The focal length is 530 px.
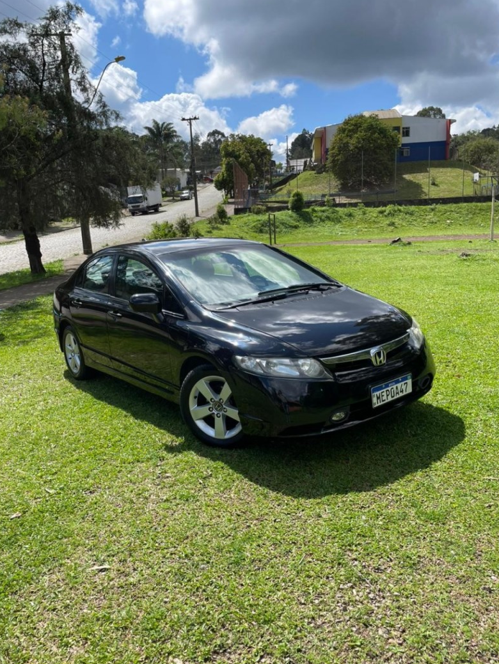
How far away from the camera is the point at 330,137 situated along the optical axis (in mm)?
69728

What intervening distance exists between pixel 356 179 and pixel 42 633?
192 feet

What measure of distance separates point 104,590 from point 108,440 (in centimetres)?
183

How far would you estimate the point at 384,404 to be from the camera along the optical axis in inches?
146

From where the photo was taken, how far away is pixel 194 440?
4201 mm

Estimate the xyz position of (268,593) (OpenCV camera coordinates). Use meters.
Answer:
(0.09, 1.23, 2.50)

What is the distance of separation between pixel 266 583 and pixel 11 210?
16.8 meters

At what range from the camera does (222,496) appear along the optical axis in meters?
3.37

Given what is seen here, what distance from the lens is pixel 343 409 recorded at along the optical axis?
3528 mm

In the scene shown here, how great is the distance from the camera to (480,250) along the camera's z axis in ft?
60.8

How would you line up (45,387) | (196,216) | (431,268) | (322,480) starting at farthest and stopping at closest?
(196,216)
(431,268)
(45,387)
(322,480)

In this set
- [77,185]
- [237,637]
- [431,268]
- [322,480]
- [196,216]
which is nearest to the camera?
[237,637]

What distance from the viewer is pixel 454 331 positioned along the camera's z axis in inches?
268

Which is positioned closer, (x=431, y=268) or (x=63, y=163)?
(x=431, y=268)

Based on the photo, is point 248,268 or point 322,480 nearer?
point 322,480

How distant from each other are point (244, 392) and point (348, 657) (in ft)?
5.86

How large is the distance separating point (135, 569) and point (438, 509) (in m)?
1.71

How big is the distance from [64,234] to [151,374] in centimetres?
3766

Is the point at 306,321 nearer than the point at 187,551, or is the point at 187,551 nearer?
the point at 187,551

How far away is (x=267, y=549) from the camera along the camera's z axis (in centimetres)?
283

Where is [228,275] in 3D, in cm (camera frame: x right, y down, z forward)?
(-19, -50, 475)

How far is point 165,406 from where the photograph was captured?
5010 millimetres

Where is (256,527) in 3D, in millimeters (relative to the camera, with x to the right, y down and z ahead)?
(38, 1116, 3027)
